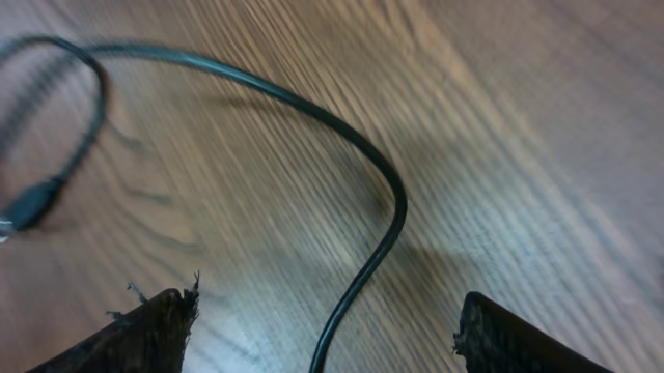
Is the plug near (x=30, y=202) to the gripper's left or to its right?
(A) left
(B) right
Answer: (A) left
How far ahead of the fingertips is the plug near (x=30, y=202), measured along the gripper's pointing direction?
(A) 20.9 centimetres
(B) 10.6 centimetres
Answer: (B) 10.6 centimetres
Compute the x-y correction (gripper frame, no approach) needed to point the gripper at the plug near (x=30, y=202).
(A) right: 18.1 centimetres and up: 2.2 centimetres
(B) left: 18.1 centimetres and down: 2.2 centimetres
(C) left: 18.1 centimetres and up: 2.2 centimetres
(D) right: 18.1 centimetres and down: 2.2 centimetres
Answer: (B) left: 18.1 centimetres and down: 2.2 centimetres
